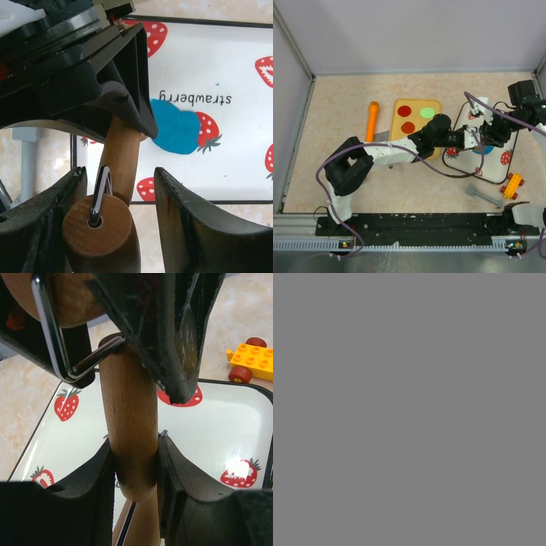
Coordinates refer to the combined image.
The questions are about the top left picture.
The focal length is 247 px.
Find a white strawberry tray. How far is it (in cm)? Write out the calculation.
Pixel: (248, 142)
Edge pixels: (224, 202), (226, 21)
Size in the image = √((226 - 224)² + (202 - 21)²) = 181 px
Physical size ≈ 27.7 cm
Depth = focal length · physical size / size in the image = 247 · 27.7 / 181 = 37.8 cm
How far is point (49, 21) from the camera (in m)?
0.08
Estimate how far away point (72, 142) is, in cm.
36.0
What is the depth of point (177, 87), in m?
0.35
